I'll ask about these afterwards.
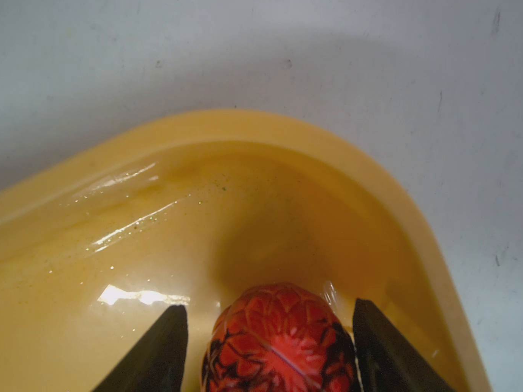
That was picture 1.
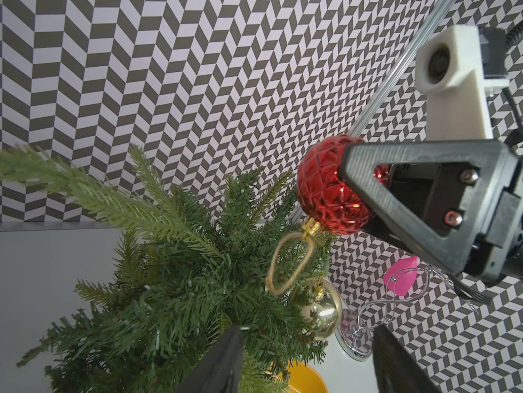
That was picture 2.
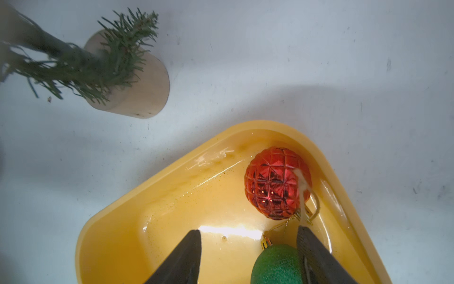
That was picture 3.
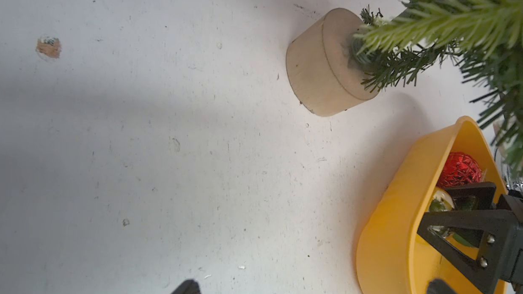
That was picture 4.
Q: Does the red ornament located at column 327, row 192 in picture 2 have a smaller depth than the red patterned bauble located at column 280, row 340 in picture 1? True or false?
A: False.
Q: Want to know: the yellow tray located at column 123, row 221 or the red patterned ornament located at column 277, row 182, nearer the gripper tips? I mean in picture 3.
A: The red patterned ornament.
